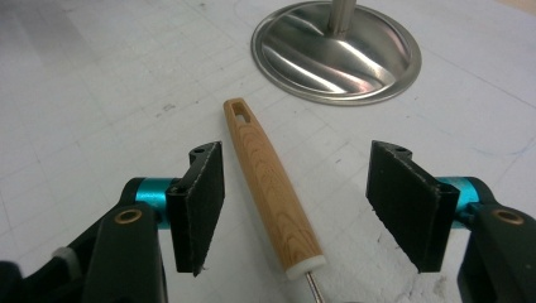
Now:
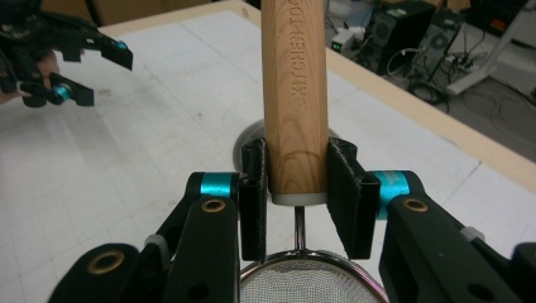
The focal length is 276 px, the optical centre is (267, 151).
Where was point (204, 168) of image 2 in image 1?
[211, 65]
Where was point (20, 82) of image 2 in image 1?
out of view
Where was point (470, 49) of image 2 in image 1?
out of view
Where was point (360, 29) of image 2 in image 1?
out of view
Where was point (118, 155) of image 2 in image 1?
[92, 54]
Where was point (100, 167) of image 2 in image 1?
[68, 68]
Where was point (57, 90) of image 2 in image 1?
out of view
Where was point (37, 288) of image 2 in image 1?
out of view
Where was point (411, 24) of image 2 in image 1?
out of view
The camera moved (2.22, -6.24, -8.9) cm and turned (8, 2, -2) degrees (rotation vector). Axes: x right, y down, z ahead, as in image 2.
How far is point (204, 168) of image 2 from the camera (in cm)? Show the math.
Same point in image 1: (211, 65)
Lens distortion: small
With the camera's turn undone = (211, 65) rotated by (-8, -2, 2) degrees = (205, 103)
Shift in y = 103 - 168 = -65 px
Pixels from centre = 103 - 151 = -48 px
Depth = (focal length * move down - pixels from centre * move ahead) / shift = (276 * (-6.24) - (-48) * (-8.9)) / (-65) = (-1722.24 - 427.2) / (-65) = -2149.44 / (-65) = 33.1 cm
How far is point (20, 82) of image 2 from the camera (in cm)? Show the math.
Same point in image 1: out of view, so can't triangulate
Depth ≈ 25.8 cm
